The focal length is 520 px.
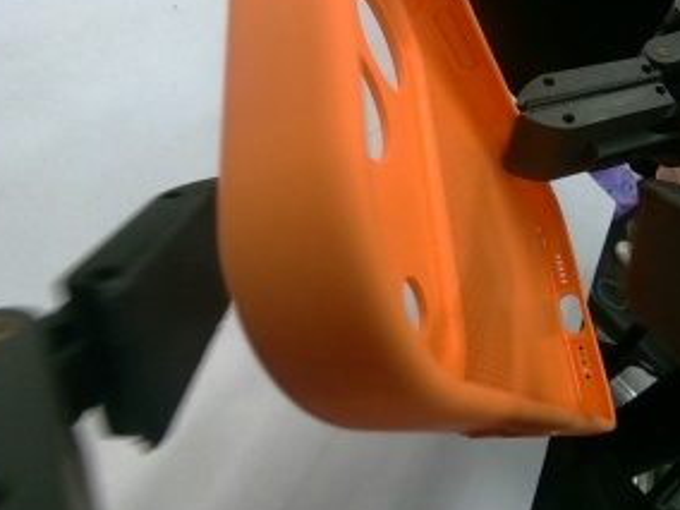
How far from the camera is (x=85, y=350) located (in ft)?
0.243

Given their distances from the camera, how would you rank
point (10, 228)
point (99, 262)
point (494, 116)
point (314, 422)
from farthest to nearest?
point (314, 422) > point (10, 228) > point (494, 116) > point (99, 262)

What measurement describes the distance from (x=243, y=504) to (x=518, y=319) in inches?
5.09

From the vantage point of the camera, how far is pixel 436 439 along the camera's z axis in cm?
25.2

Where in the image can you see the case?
[345,264]

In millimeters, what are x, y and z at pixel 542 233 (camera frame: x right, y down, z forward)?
(64, -7, 159)

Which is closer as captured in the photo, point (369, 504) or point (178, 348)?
point (178, 348)

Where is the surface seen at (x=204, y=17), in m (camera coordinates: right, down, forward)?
(-0.077, -0.138, 0.311)

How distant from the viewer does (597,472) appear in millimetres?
311

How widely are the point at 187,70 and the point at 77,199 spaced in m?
0.102

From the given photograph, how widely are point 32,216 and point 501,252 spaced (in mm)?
175

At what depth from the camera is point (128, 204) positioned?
0.230m

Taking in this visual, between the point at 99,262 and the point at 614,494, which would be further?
the point at 614,494

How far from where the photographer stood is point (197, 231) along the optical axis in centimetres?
8.9

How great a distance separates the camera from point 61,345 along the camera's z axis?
7.3cm

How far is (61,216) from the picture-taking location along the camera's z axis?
21.3 centimetres

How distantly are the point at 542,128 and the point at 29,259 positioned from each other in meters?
0.181

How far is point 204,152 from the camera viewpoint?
0.264 m
